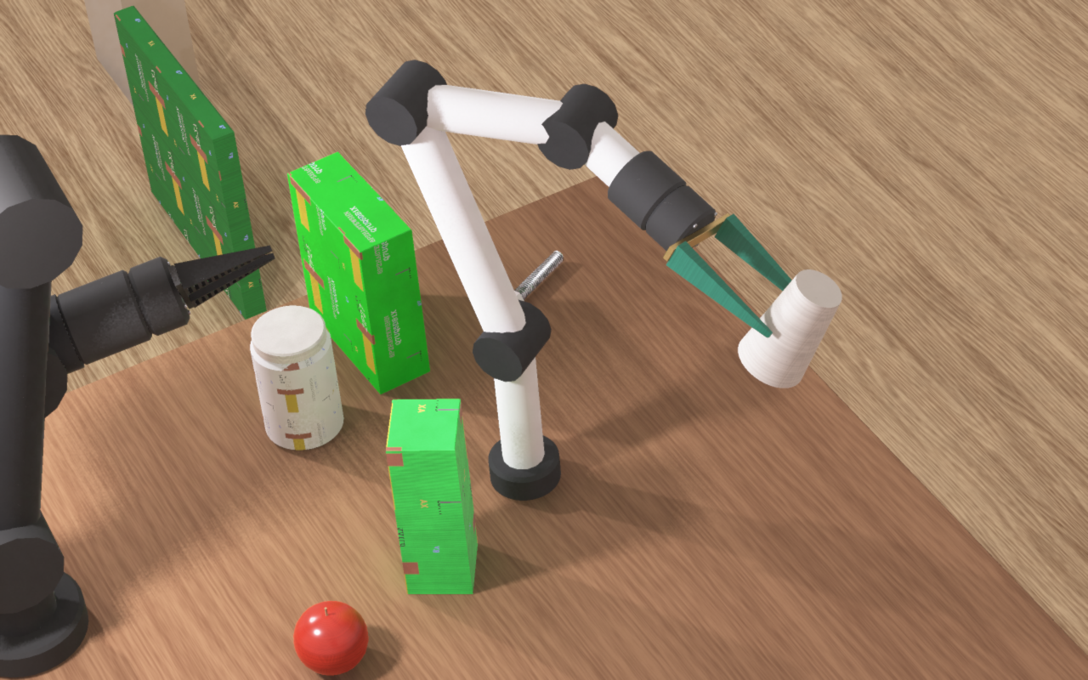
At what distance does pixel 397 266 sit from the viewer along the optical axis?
291.5cm

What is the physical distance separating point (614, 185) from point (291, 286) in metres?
1.88

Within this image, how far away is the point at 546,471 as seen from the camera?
2.86 m

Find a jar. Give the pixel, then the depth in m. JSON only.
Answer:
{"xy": [296, 377], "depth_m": 2.878}

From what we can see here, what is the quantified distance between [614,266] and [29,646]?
83.1 cm

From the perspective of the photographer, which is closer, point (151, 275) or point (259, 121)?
point (151, 275)

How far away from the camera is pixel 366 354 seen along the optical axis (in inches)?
118.03

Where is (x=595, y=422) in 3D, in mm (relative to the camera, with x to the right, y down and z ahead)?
(56, 90, 2960)

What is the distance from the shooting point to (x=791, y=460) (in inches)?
114.12

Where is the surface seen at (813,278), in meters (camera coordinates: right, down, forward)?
(0.250, -0.057, 2.525)

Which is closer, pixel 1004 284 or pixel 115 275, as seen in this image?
pixel 115 275

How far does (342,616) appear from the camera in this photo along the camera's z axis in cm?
268.8

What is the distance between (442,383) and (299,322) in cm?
20.5

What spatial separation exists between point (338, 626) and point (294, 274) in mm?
1793

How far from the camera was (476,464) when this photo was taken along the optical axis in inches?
115.17

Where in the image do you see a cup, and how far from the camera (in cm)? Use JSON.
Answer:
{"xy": [791, 330], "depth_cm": 252.1}

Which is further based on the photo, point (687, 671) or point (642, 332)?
point (642, 332)

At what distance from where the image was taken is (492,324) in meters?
2.73

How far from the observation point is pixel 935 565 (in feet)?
9.10
